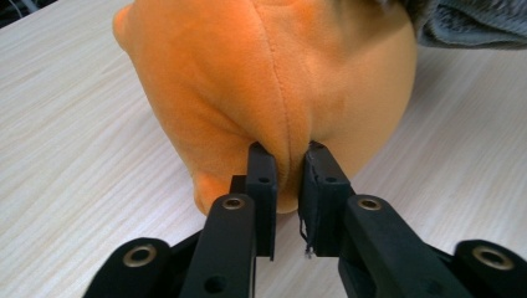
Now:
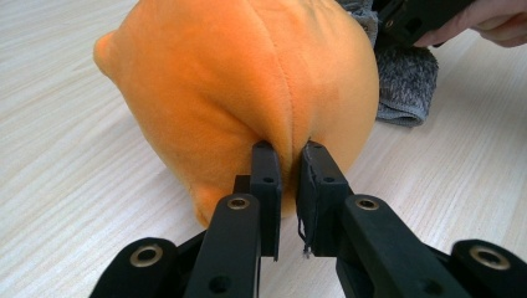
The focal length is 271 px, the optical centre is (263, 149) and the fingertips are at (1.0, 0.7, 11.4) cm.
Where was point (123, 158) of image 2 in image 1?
[152, 156]
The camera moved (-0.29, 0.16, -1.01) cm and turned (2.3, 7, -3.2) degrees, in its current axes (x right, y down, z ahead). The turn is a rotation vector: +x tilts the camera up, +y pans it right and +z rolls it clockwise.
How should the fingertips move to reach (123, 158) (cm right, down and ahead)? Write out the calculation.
In image 1: (152, 156)
Lens distortion: small
With the camera's turn undone = (152, 156) rotated by (-2.3, -7, 3.2) degrees = (110, 160)
Shift in x = 110 - 123 = -13 px
Pixels from centre = 110 - 263 = -153 px
Depth = (focal length * move right - pixels from centre * move ahead) / shift = (271 * (-0.29) - (-153) * (-1.01)) / (-13) = (-78.59 - 154.53) / (-13) = -233.12 / (-13) = 17.9 cm
Right of the camera = (x - centre x) * depth / focal length = (123 - 263) * 17.9 / 271 = -9.2 cm
Down from the camera = (y - centre y) * depth / focal length = (158 - 149) * 17.9 / 271 = 0.6 cm
From the fingertips = (right, down, depth) - fingertips = (-9.2, 0.6, 17.9) - (1.0, 0.7, 11.4) = (-10.2, -0.1, 6.5) cm
Between the fingers? no
